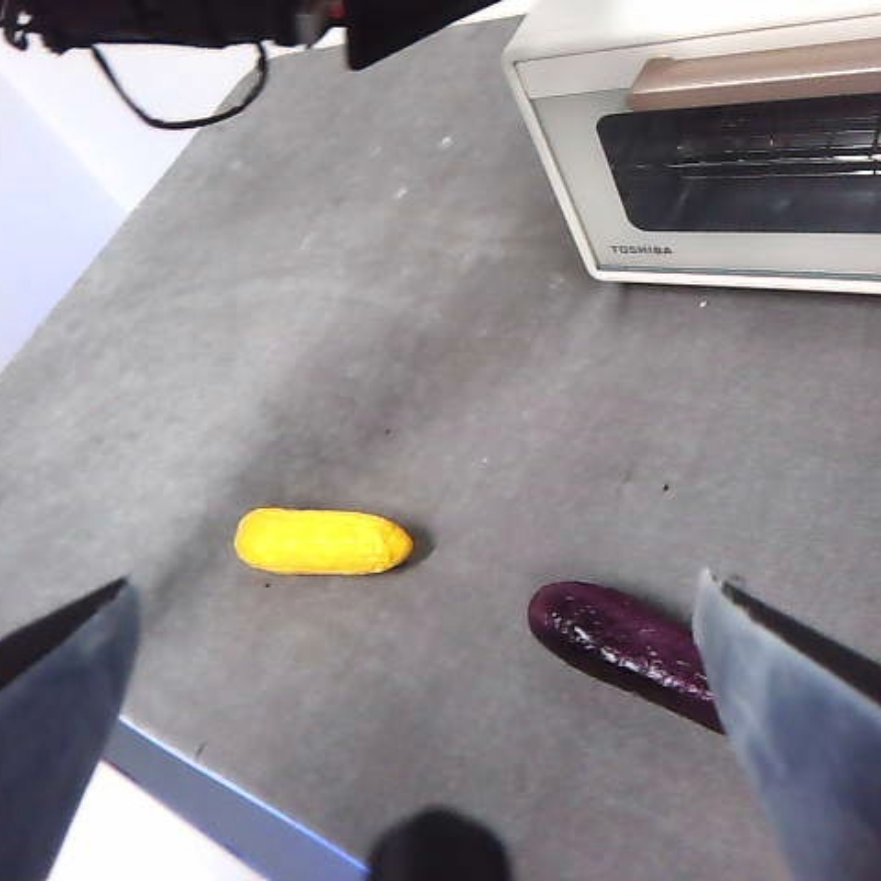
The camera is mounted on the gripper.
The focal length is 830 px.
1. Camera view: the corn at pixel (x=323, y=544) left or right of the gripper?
left
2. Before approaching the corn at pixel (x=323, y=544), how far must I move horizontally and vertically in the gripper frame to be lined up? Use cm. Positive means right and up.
-6.5, -18.1
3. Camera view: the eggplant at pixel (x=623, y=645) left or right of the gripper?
right
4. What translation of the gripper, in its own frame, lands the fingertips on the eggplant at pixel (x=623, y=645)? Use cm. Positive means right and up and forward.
9.7, -17.2, 22.9
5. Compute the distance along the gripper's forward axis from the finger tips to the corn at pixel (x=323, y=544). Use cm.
35.0
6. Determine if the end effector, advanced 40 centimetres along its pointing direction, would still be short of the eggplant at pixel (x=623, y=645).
Nope.
